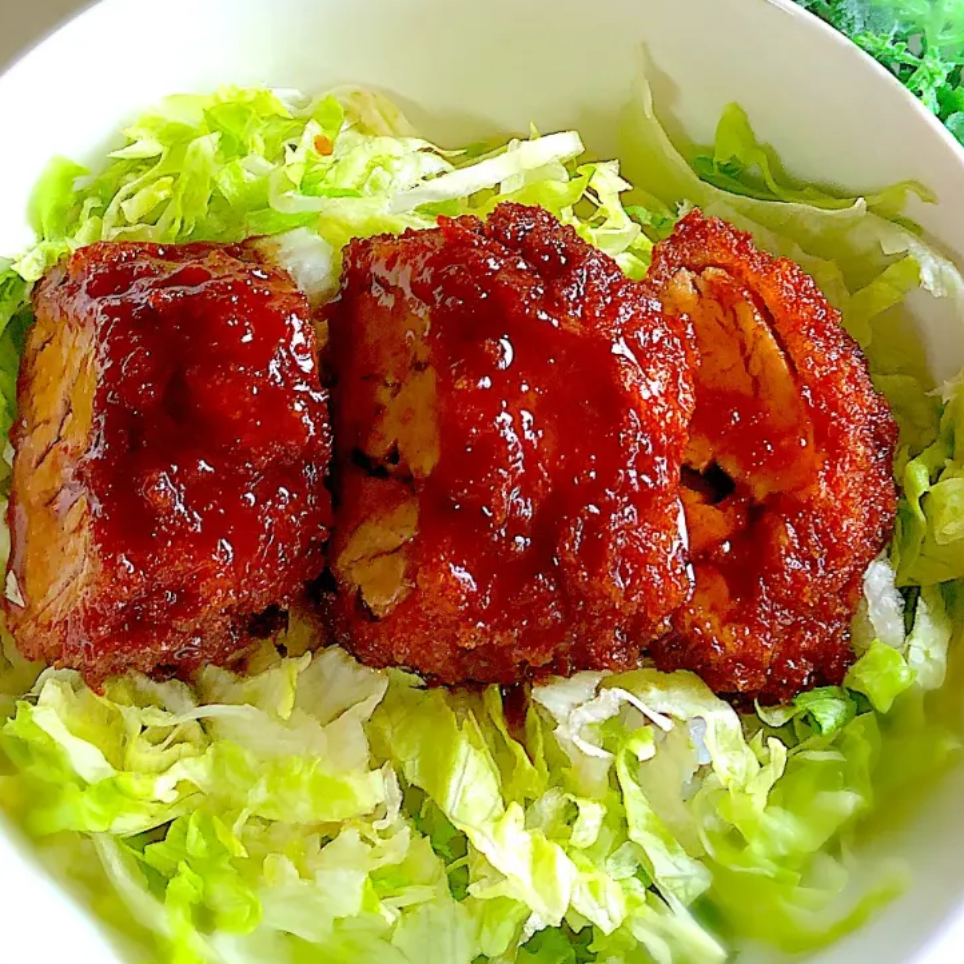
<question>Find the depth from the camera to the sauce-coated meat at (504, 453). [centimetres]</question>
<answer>Approx. 28 centimetres</answer>
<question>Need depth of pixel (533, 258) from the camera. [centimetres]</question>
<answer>Approx. 29 centimetres</answer>
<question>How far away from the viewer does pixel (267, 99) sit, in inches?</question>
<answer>Approx. 13 inches</answer>
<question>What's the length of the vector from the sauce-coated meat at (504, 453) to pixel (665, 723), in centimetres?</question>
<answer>Approx. 4 centimetres</answer>
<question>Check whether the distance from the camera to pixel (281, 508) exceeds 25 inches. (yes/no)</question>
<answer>No</answer>
